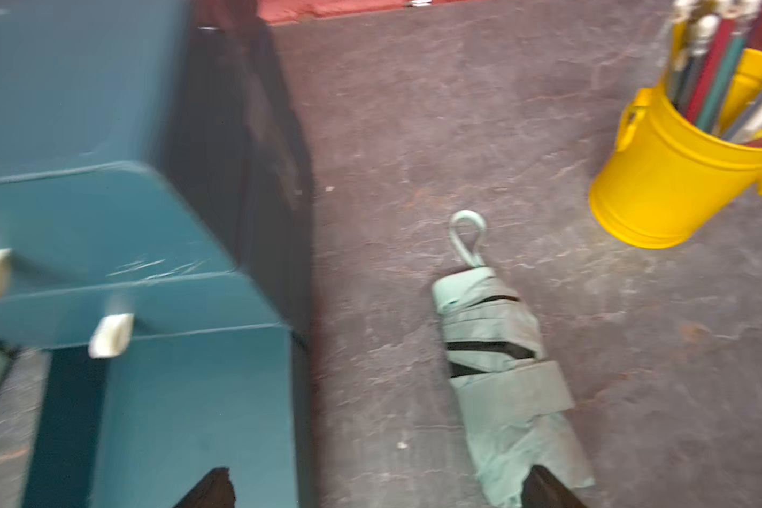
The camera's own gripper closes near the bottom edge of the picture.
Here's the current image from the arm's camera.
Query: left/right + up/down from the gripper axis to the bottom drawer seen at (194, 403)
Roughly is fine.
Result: Left: 154 millimetres / down: 135 millimetres.
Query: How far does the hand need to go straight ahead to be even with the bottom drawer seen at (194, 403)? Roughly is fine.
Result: 170 millimetres.
